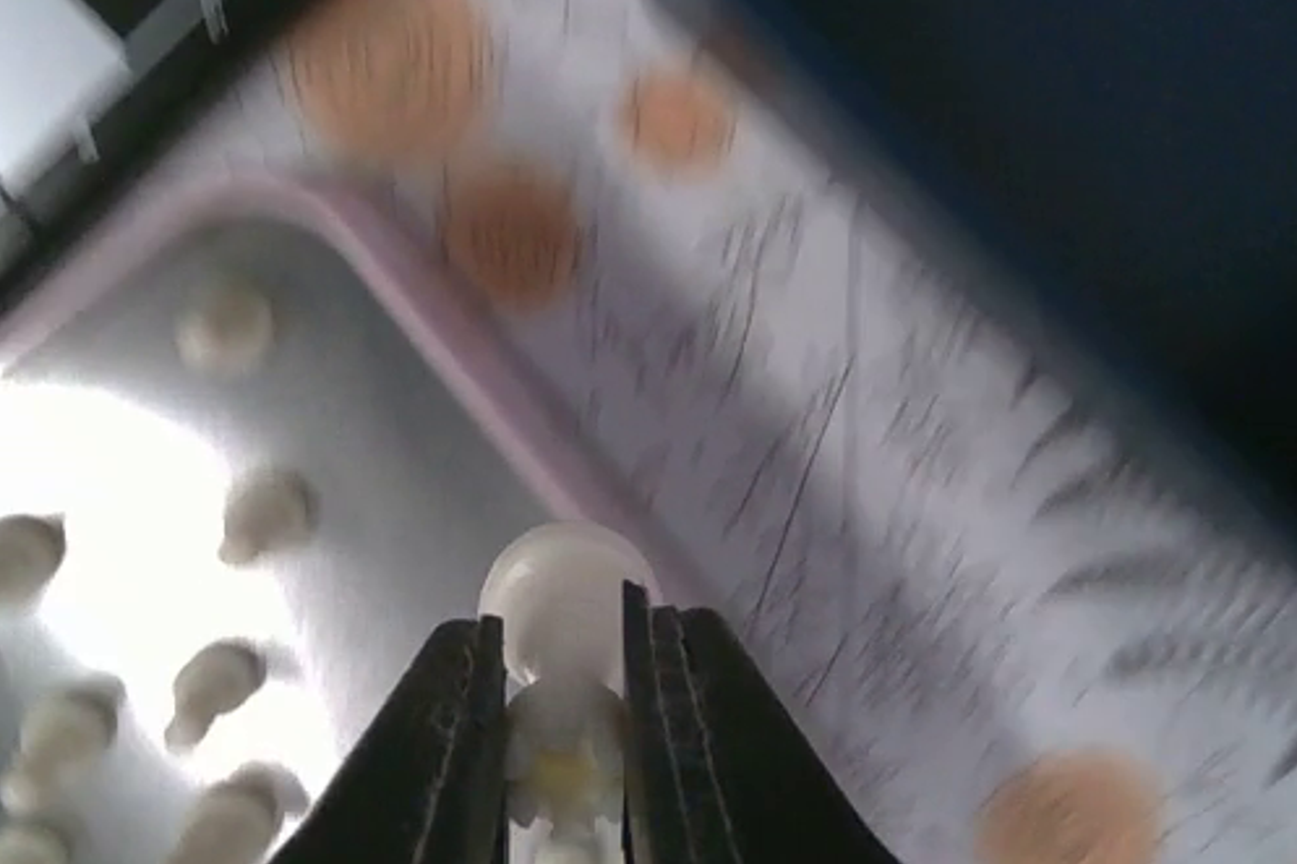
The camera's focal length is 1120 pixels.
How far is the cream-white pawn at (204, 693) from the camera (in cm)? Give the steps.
True span ≈ 2.4 cm
Endpoints: (164, 734), (251, 647)
Span in pixels = √((251 - 164)² + (734 - 647)²) = 123 px
Distance = focal length · true span / span in pixels = 1120 · 2.4 / 123 = 21.9 cm
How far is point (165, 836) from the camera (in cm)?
22.5
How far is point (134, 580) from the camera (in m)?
0.218
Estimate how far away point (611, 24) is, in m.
0.213
